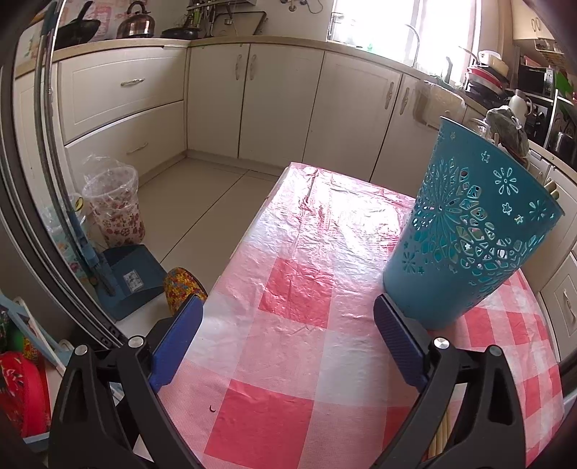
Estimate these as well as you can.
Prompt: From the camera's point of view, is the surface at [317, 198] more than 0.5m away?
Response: no

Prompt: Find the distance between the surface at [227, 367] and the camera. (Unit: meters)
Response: approx. 0.120m

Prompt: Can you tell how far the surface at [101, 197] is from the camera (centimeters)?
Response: approx. 49.9cm

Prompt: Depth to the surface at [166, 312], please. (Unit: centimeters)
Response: approx. 55.7cm

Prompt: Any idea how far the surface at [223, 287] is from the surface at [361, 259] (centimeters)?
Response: approx. 13.9cm

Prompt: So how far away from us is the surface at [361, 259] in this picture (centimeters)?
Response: approx. 22.1cm

